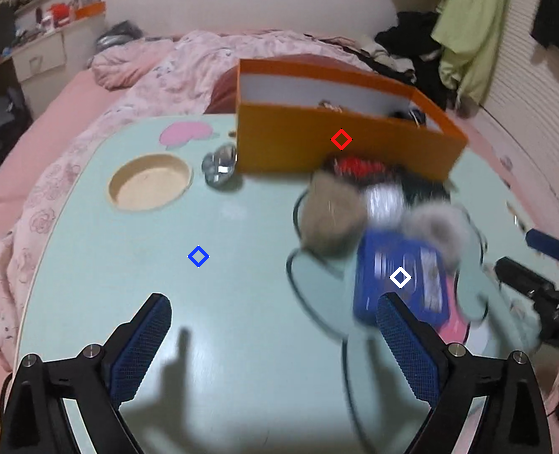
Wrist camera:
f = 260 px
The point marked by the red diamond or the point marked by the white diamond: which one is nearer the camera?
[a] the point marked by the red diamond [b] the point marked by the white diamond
[b] the point marked by the white diamond
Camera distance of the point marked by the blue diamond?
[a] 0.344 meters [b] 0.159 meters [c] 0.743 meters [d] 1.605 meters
[b] 0.159 meters
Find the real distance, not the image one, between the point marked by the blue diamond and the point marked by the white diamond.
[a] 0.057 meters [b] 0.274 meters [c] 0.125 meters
[c] 0.125 meters
